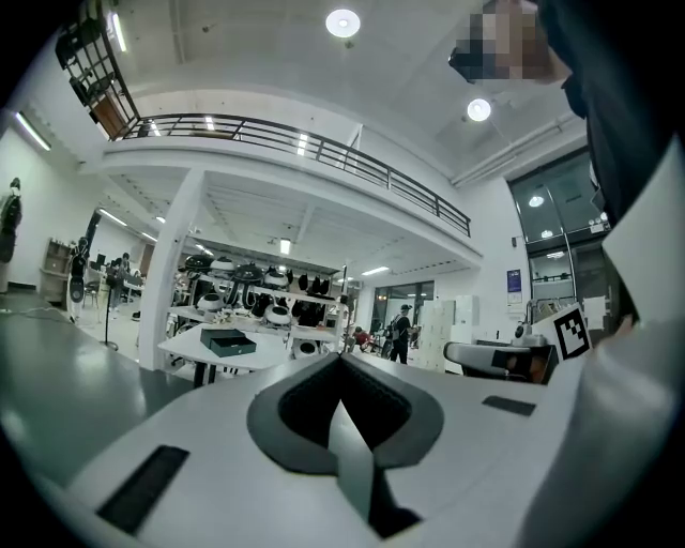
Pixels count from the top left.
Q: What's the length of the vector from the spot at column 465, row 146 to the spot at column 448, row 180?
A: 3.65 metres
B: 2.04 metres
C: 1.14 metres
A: C
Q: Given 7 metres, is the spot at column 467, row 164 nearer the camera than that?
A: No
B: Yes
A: B
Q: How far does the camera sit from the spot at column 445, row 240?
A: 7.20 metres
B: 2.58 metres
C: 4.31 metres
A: B
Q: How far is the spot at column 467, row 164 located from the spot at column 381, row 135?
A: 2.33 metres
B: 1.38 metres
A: A
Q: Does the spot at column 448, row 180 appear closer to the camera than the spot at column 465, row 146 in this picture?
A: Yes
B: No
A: B
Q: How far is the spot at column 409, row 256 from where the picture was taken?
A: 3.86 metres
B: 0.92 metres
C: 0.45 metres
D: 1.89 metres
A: A
